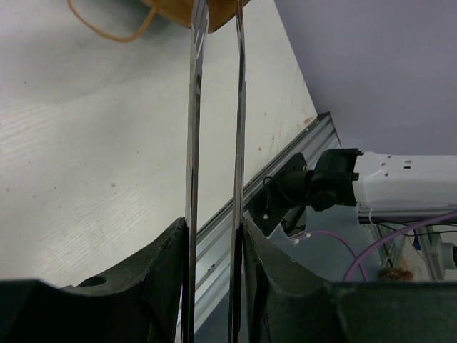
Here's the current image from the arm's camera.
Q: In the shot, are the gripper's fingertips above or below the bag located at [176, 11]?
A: Below
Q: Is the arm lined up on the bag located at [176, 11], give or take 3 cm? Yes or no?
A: No
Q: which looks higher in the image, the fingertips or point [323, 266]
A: The fingertips
